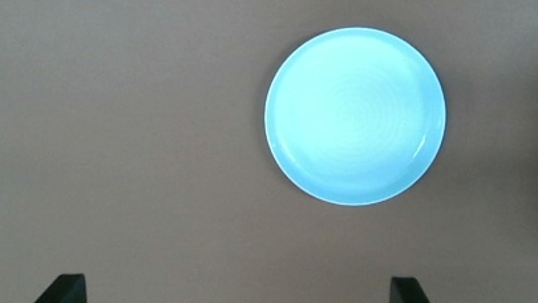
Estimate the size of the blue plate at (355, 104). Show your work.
True span ≈ 18.4 cm
Edge pixels: (265, 116), (444, 116)
Apparent span = 444 − 265 = 179 px
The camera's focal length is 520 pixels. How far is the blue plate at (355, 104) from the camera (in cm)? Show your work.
Distance = focal length × true span ÷ apparent span = 520 × 18.4 ÷ 179 = 53.5 cm
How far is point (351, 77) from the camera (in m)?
0.534
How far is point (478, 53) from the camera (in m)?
0.531
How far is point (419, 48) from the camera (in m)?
0.534
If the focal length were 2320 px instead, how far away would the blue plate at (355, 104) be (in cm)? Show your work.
Distance = focal length × true span ÷ apparent span = 2320 × 18.4 ÷ 179 = 238.5 cm
